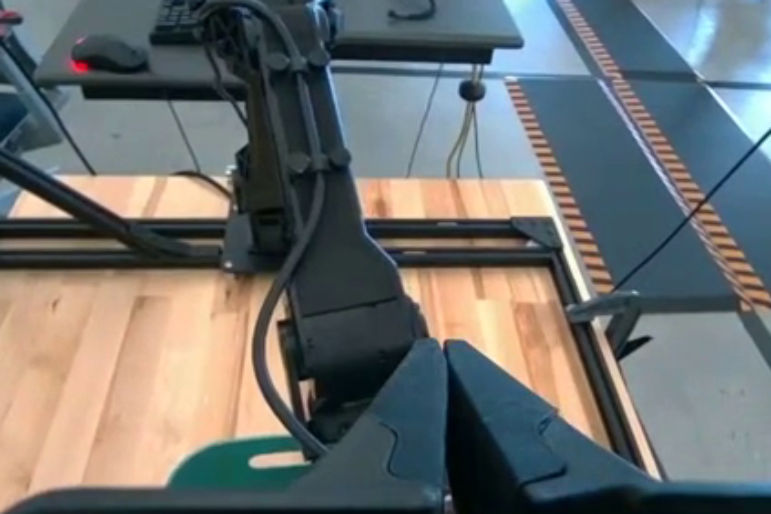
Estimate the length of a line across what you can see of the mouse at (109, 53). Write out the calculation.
Actual span ≈ 11.7 cm
Opposite edges: (71, 53), (146, 53)
Span in the image = 146 - 71 = 75 px
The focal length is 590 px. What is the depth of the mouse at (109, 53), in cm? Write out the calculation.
Depth = focal length · actual span / span in the image = 590 · 11.7 / 75 = 92.0 cm
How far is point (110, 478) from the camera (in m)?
0.56
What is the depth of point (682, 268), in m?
2.11
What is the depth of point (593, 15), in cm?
364.7
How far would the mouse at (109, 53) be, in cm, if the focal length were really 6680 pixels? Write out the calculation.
Depth = focal length · actual span / span in the image = 6680 · 11.7 / 75 = 1042.1 cm
